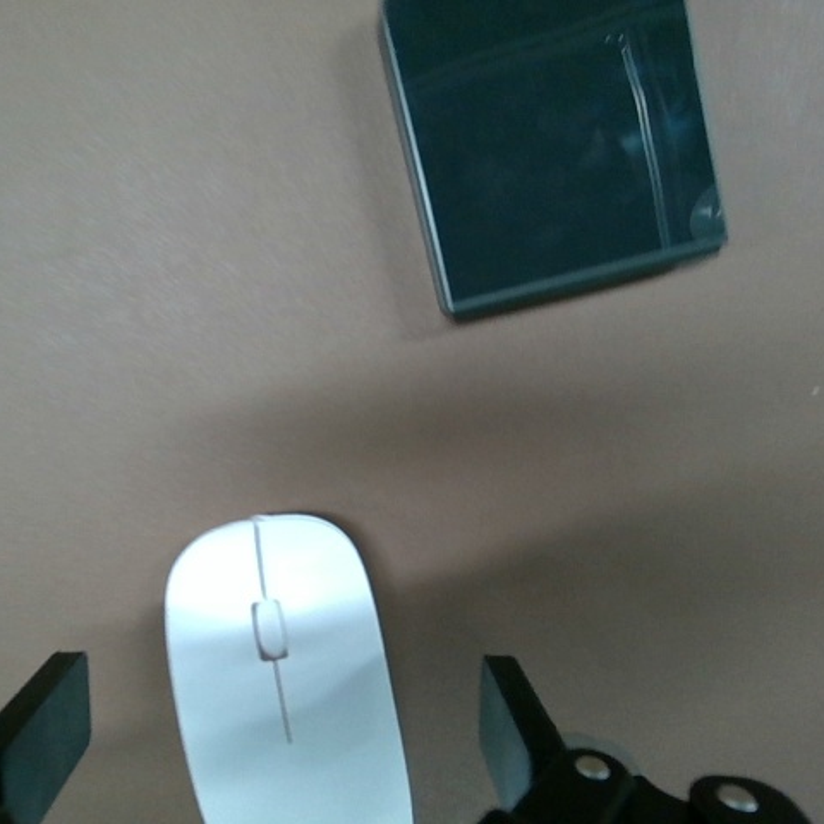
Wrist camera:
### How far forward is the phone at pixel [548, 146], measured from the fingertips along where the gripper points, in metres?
0.018m

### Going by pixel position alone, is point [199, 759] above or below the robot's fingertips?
Below

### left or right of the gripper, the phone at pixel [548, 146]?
Right

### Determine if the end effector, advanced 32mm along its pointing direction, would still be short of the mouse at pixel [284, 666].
No

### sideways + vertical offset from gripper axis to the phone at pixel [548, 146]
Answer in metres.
Right by 0.067m, up by 0.131m

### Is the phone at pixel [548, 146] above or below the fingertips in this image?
Above

